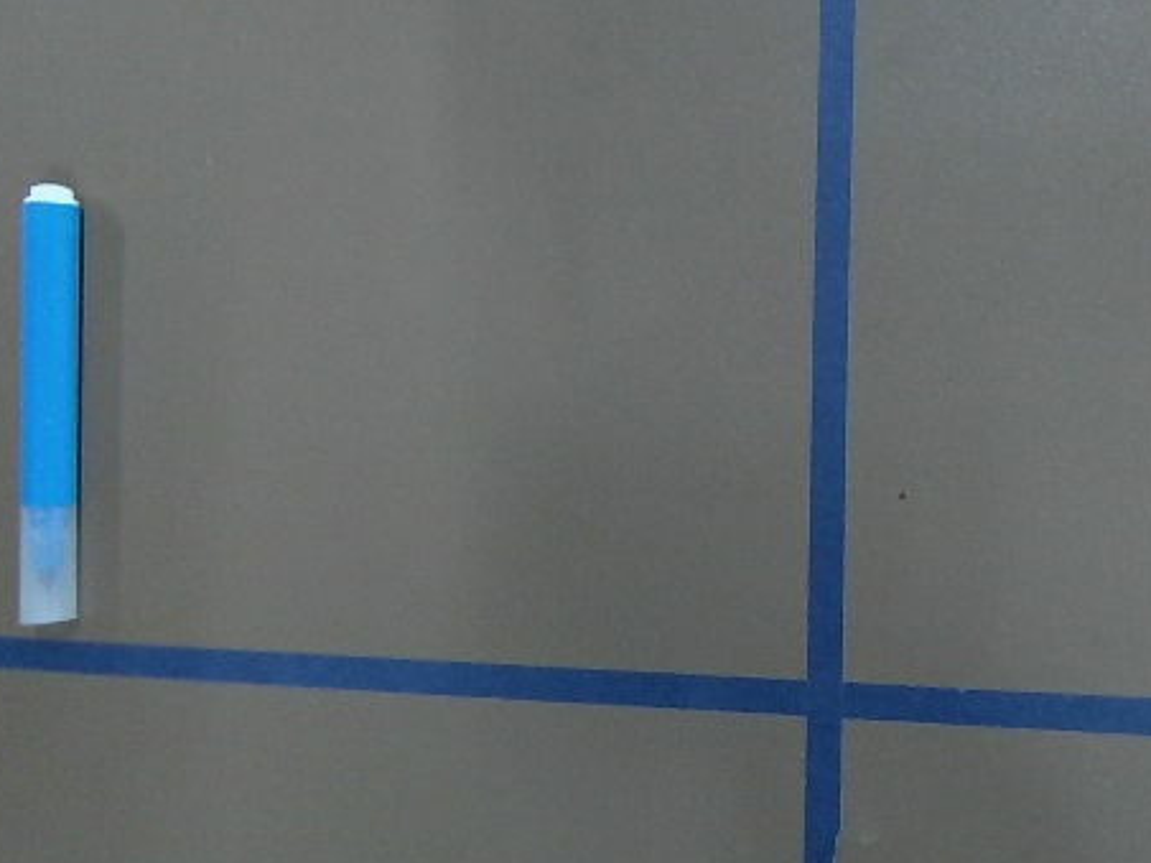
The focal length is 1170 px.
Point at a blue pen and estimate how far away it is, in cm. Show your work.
Location: (54, 411)
Opposite edges: (47, 625), (53, 184)
Size in the image = sqrt((53 - 47)^2 + (625 - 184)^2) = 441 px
Physical size ≈ 13.6 cm
Depth = focal length * physical size / size in the image = 1170 * 13.6 / 441 = 36.1 cm
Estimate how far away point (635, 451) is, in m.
0.34
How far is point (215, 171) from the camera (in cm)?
36.5
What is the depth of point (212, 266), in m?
0.36
